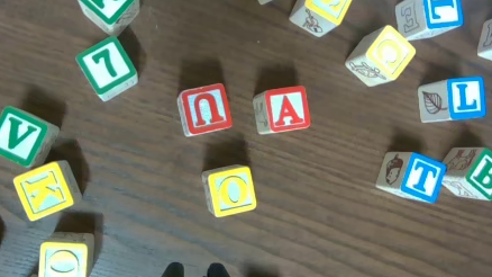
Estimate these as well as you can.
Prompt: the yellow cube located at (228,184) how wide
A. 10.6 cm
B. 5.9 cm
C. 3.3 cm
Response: C

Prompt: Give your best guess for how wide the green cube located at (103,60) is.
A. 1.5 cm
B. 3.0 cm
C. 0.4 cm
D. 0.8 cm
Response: B

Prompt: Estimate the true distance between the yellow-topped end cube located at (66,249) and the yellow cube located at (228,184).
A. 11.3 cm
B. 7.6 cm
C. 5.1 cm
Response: A

